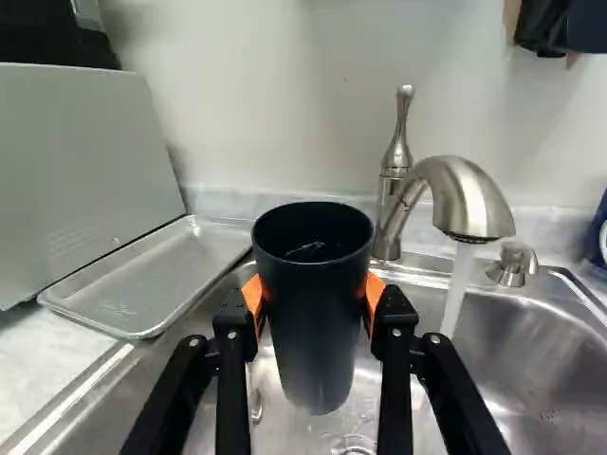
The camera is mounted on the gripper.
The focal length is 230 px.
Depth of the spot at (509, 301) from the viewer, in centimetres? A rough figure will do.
approximately 34 cm

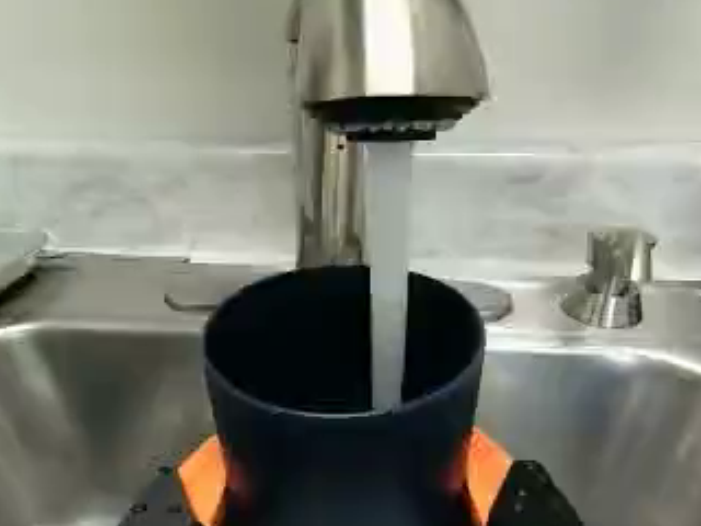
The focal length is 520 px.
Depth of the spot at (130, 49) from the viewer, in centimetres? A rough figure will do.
approximately 45 cm

